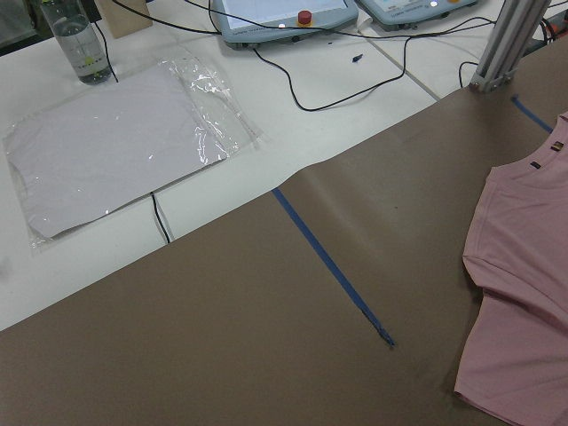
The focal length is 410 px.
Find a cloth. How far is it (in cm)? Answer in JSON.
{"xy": [513, 366], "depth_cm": 43.9}
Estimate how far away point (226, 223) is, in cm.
54.5
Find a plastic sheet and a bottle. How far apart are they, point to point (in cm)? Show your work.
Plastic sheet: pixel (98, 151), depth ≈ 74.1 cm
Bottle: pixel (66, 17), depth ≈ 73.8 cm
Offset in the image plane ≈ 24.8 cm
Depth offset = 74.1 − 73.8 = 0.3 cm
Distance = √(offset in the image plane² + depth offset²) = √(24.8² + 0.3²) = 24.8 cm
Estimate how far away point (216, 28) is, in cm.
92.7
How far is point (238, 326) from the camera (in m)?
0.474
